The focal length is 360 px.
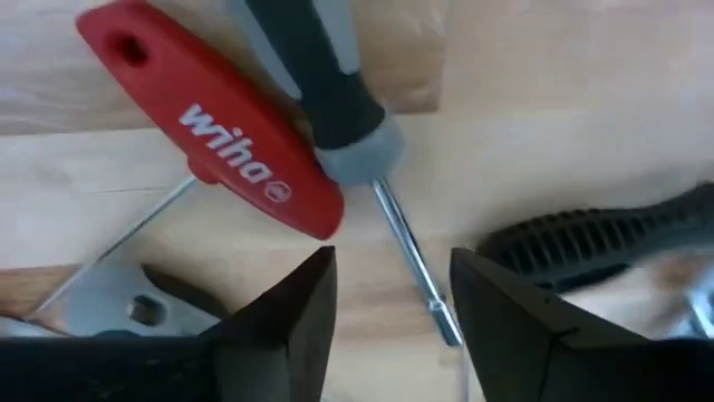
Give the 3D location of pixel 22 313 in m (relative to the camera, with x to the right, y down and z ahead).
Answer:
(-0.123, 0.040, 0.129)

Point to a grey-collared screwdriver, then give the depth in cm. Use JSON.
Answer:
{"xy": [334, 101], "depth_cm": 8.1}

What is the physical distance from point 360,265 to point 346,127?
0.06 meters

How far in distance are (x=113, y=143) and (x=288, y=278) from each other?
2.47 inches

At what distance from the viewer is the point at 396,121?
0.334ft

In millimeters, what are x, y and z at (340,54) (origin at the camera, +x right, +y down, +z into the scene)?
(-5, -32, 77)

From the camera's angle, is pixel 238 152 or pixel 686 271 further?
pixel 686 271

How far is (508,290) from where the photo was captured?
7.4 centimetres

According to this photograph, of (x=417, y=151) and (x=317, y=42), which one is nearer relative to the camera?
(x=317, y=42)

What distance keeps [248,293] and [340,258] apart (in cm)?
3.8

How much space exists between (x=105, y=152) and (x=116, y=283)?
0.04 metres

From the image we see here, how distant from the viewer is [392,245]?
5.09 inches

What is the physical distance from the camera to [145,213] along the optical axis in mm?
111

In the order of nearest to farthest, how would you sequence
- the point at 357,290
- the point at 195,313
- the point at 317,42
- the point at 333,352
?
the point at 317,42 → the point at 195,313 → the point at 357,290 → the point at 333,352

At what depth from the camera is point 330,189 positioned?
10.2 centimetres

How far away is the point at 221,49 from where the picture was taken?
0.09m

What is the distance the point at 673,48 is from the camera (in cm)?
9.8

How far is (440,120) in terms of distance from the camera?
103 millimetres
